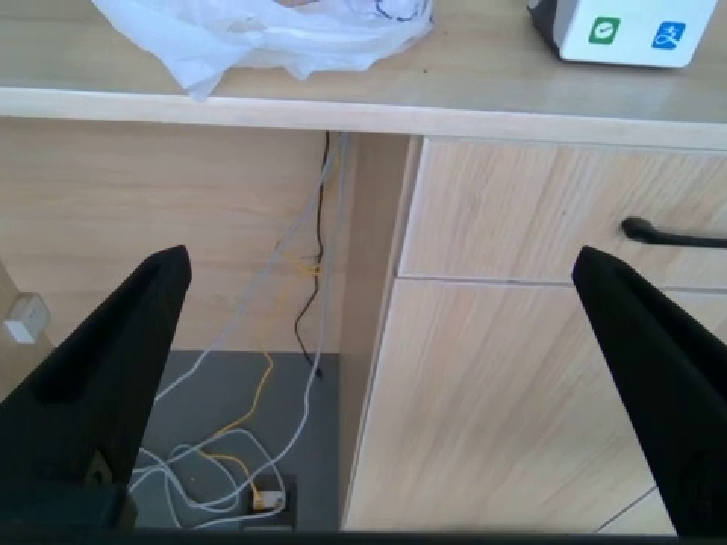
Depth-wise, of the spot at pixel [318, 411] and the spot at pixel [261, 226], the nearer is the spot at pixel [261, 226].
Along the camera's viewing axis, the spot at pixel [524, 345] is 505 mm out.
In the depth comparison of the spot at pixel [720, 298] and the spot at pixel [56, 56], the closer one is the spot at pixel [56, 56].
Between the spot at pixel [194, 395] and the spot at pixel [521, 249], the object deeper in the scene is the spot at pixel [194, 395].
